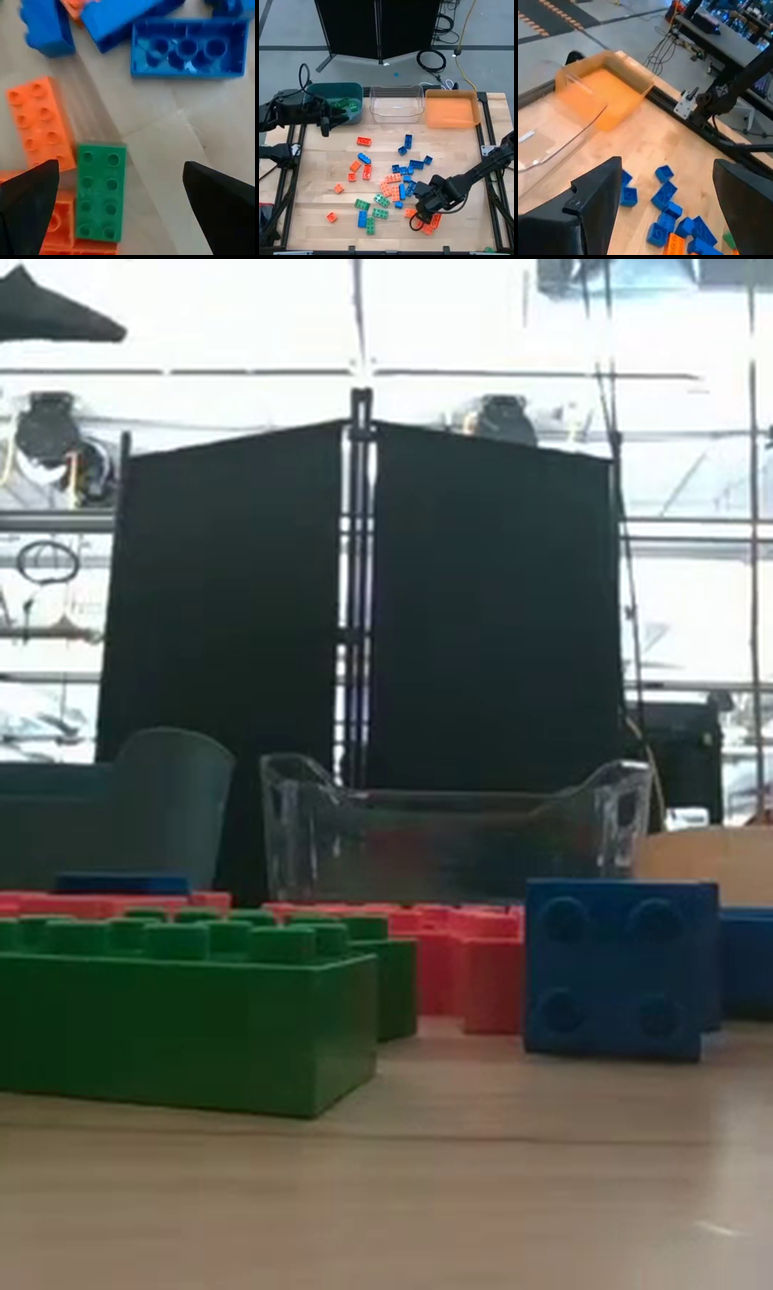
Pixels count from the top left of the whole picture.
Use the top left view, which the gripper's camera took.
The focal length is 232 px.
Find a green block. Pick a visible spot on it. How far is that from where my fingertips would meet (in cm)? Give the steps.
Where the fingertips would meet: pixel (125, 168), depth: about 10.9 cm
Green block: pixel (100, 191), depth: about 15.0 cm
Forward = object depth - fingertip depth = 15.0 - 10.9 = 4.1 cm
Right of the fingertips: about -1.2 cm
Down from the fingertips: about 2.2 cm
Total distance = sqrt(forward^2 + right^2 + down^2) = sqrt(4.1^2 + (-1.2)^2 + 2.2^2) = 4.8 cm
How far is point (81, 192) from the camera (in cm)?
14.9
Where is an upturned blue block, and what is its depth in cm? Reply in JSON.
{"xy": [188, 46], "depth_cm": 13.4}
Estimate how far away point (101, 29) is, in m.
0.129
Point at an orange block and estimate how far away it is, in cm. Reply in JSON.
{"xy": [41, 124], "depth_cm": 15.1}
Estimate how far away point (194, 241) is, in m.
0.161
